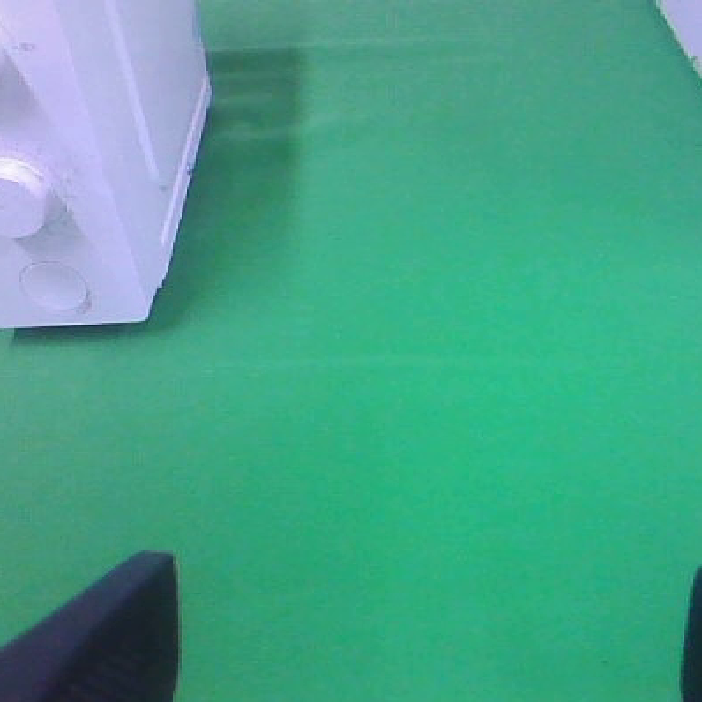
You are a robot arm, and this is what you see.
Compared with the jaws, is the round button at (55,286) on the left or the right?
left
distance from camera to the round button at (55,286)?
19.6 in
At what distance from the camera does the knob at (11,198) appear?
17.3 in
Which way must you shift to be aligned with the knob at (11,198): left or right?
left
